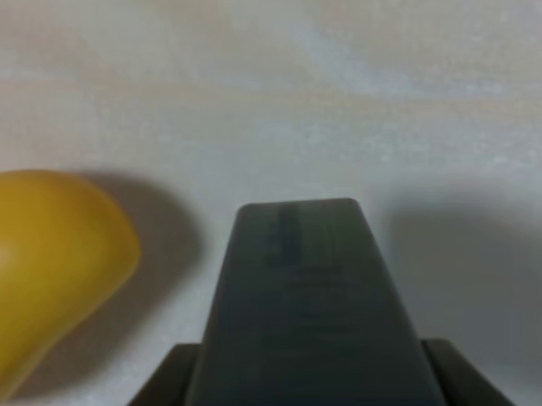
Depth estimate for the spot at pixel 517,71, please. ~22.6 cm
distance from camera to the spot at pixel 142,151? ~24.5 cm
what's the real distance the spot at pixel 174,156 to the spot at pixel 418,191 ~8.8 cm
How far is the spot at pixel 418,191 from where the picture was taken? ~23.7 cm
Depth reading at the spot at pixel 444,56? ~22.7 cm
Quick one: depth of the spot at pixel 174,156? ~24.4 cm
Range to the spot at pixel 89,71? ~24.2 cm
